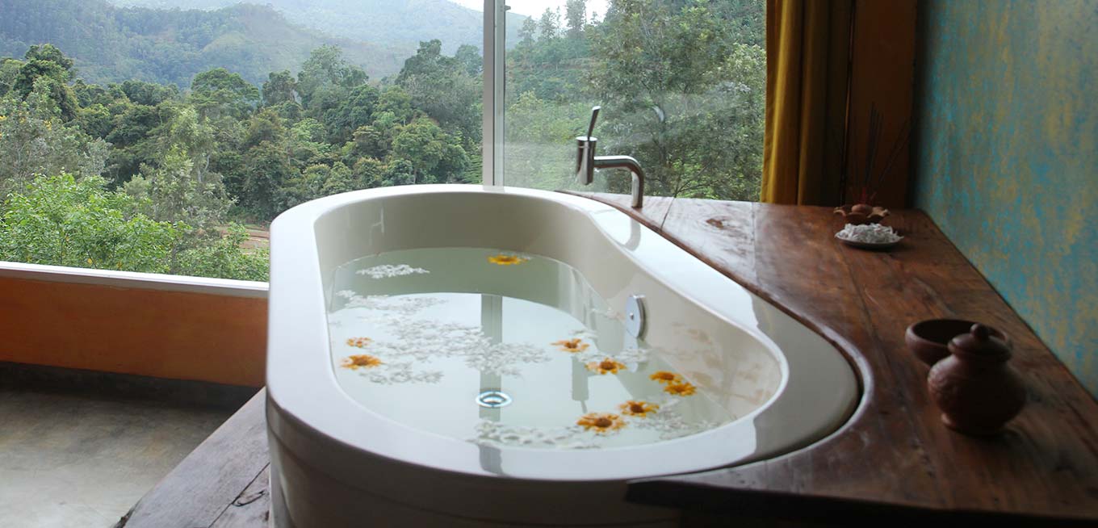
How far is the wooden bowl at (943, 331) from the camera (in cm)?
132.7
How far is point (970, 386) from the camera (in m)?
1.079
